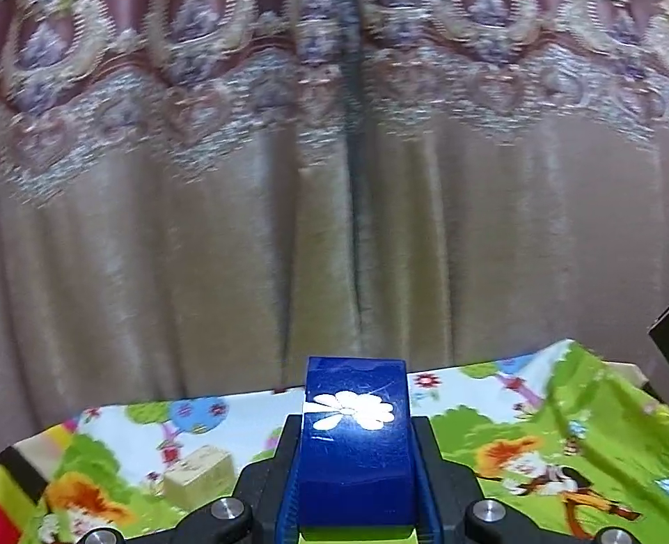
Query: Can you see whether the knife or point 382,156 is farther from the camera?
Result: No knife in view, so I can't say.
Query: Check whether the distance from the camera to the blue box is below 7.1 inches.
Result: yes
Query: Depth estimate for point 45,33, please.
Result: 19.0 inches.
